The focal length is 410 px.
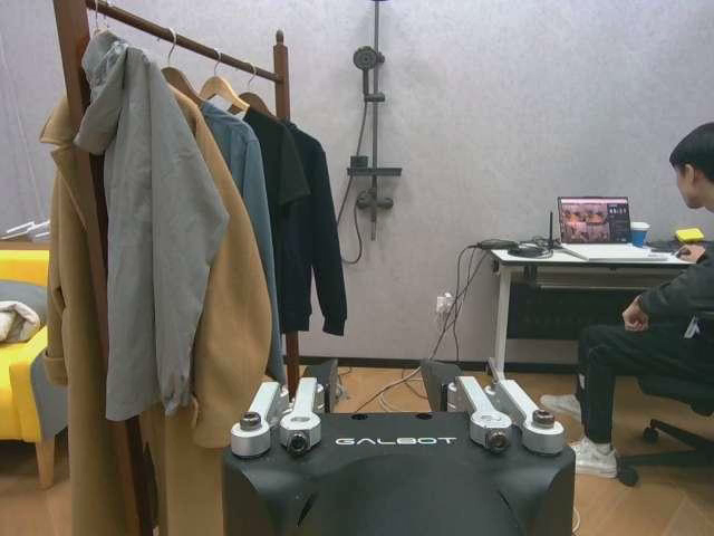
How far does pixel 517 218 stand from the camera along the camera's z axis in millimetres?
2174

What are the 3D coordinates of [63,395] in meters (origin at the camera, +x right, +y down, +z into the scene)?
(-1.041, 0.478, 1.442)

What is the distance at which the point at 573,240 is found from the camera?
1.928 meters

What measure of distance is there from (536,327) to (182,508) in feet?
6.007

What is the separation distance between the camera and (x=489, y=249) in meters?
1.972

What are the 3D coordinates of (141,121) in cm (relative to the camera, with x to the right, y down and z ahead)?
(-34.0, -23.1, 65.0)

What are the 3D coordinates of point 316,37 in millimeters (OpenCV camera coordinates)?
(-174, -1134, 2020)

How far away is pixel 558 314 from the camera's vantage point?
2.087 m

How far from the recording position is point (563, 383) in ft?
7.398

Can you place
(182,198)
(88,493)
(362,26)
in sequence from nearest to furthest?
(182,198) → (88,493) → (362,26)

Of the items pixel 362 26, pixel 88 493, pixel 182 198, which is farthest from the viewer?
pixel 362 26

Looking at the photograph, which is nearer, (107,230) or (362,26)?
(107,230)

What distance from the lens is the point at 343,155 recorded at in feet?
7.072

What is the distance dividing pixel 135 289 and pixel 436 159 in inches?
69.40

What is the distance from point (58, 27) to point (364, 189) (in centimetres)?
159.0

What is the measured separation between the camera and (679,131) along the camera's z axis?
204.7 cm

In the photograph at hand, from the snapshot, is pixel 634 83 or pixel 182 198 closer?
pixel 182 198

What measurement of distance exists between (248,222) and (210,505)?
61.7 centimetres

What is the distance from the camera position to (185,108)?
2.367 feet

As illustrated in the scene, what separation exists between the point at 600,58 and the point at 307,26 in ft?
4.814

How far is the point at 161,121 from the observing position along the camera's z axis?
0.636 m

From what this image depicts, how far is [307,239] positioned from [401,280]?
1071 mm

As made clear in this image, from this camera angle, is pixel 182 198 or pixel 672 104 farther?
pixel 672 104
